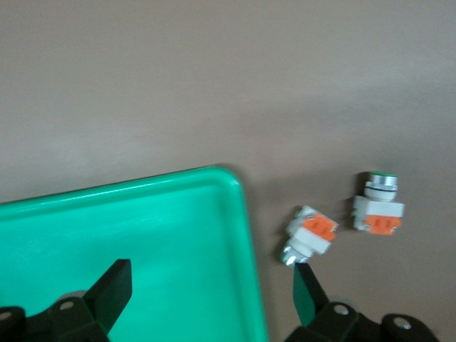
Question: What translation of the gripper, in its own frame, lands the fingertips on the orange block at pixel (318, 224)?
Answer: right 100 millimetres / up 1 millimetre / forward 116 millimetres

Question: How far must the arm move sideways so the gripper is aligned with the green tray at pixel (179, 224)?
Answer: left 45 millimetres

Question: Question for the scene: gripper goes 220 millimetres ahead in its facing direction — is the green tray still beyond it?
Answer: no

